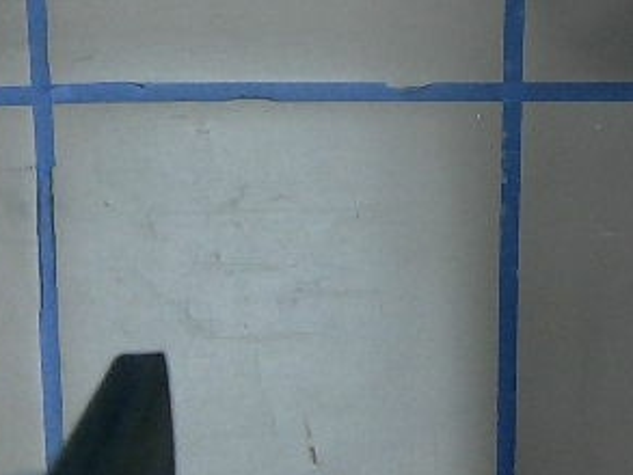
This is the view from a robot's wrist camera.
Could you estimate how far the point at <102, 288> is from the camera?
It's 52.9 cm away.
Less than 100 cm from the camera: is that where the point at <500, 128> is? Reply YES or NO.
YES.
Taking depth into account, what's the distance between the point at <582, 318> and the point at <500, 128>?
Roughly 10.6 cm in a straight line.
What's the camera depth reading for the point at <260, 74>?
Roughly 50.5 cm.
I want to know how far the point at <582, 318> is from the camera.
About 51.2 cm from the camera.
